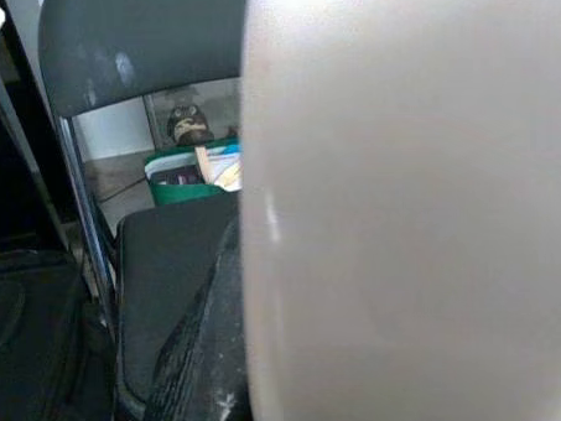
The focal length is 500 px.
The z-distance from the camera to the surface at (121,26) is 60.2 cm.
The estimated depth of the surface at (63,109) from the camera is 60.2 cm.
The photo places the surface at (117,8) at a depth of 59.8 cm.
Between the surface at (121,26) and the surface at (416,271), the distance is 62.2 cm.
The surface at (316,279) has a depth from the camera of 6.0 cm.
The surface at (86,323) and the surface at (110,76) differ in depth, and the closer of them is the surface at (110,76).
